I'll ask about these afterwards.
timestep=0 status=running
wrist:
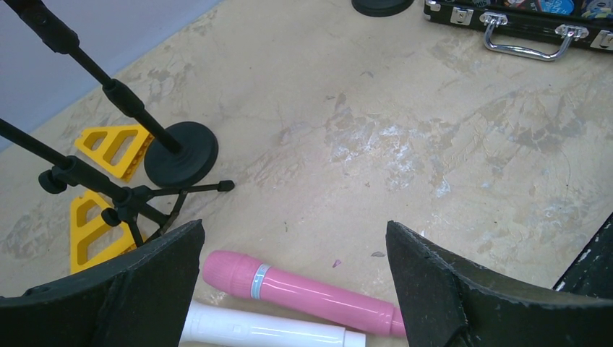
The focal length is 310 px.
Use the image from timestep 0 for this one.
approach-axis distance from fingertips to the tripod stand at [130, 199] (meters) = 0.115
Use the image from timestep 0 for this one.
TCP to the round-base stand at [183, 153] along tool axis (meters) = 0.236
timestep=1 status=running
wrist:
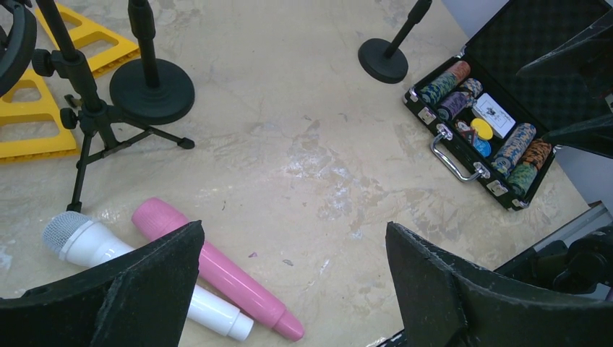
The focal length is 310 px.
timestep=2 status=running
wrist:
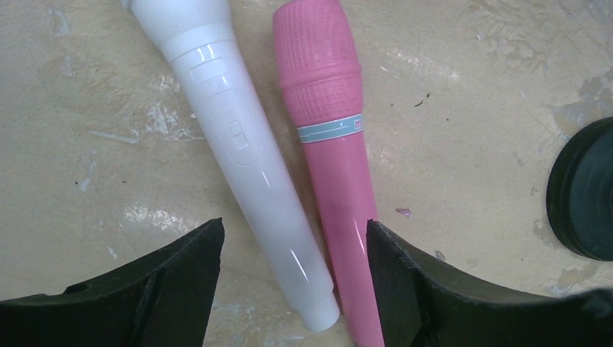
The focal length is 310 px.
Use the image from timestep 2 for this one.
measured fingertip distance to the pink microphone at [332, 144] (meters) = 0.047
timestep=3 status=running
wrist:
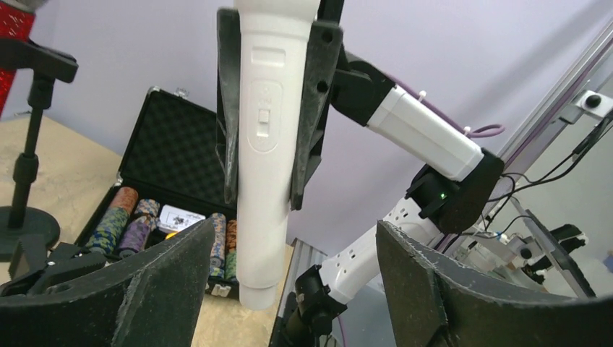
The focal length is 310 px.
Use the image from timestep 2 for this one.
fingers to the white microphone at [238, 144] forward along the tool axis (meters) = 0.035
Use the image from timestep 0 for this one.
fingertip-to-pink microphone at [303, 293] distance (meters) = 0.185
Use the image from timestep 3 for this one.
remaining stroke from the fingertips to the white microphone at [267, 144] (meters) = 0.041
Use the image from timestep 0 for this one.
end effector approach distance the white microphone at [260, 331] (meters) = 0.007
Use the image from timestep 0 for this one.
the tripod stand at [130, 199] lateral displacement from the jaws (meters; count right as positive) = -0.179
